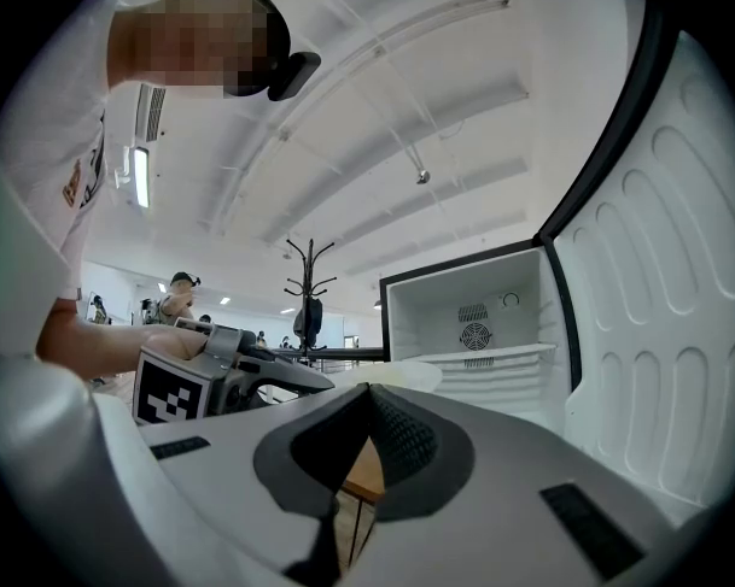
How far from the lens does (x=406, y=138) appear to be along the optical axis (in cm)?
244.6

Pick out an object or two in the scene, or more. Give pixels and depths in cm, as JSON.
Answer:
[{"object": "plate", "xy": [396, 376], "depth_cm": 20.9}]

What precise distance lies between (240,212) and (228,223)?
44.0 centimetres

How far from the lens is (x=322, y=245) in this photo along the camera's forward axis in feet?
16.360

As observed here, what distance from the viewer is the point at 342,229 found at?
445.2 centimetres

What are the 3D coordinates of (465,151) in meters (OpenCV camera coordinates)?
(1.785, -2.616, 2.611)

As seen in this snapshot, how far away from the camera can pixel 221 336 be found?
16.3cm

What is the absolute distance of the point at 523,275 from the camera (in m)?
0.423

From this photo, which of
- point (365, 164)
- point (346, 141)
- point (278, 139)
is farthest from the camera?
point (365, 164)

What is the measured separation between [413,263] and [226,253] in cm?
544.8

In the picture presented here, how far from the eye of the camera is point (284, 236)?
453.1 cm

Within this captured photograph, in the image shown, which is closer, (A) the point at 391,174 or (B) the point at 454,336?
(B) the point at 454,336

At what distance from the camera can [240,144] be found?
209.2 cm

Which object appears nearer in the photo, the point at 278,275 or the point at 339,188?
the point at 339,188

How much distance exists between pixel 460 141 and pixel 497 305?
3.529 m

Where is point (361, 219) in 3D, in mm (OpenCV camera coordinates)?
(-144, -1755, 4173)

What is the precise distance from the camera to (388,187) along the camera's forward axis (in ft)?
11.055

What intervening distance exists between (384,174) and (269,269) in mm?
4217
